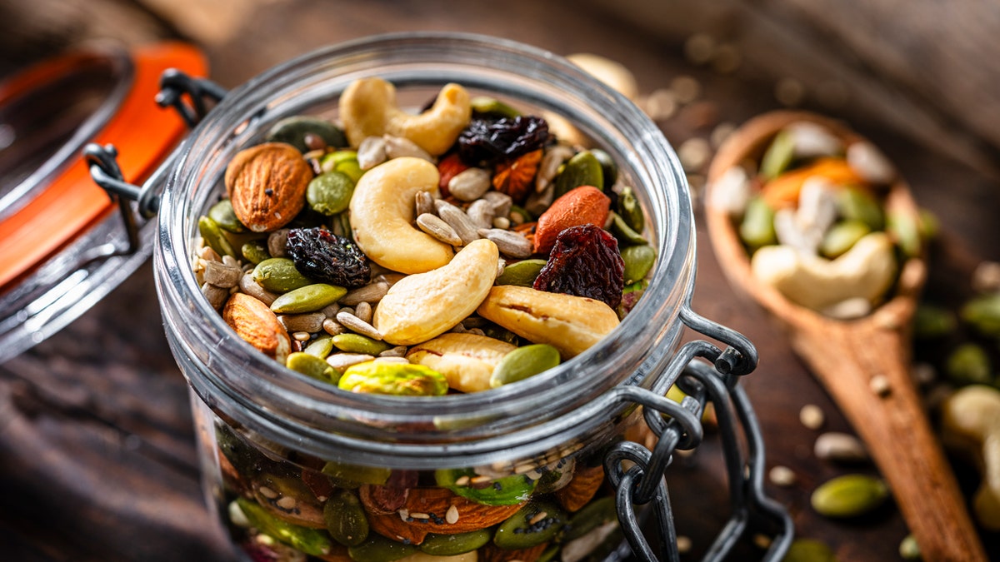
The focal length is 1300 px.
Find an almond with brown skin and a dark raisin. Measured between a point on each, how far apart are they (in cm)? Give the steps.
Almond with brown skin: at (437, 516), depth: about 20.4 cm
Dark raisin: at (501, 139), depth: about 22.1 cm
Offset in the image plane: about 6.2 cm
Depth offset = 22.1 - 20.4 = 1.7 cm
Total distance = sqrt(offset in the image plane^2 + depth offset^2) = sqrt(6.2^2 + 1.7^2) = 6.4 cm
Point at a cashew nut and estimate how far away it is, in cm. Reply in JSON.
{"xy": [828, 274], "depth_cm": 28.7}
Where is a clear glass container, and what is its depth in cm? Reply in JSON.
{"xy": [422, 442], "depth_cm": 19.1}
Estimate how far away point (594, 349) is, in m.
0.19
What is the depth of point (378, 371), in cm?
19.2
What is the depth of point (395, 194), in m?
0.21
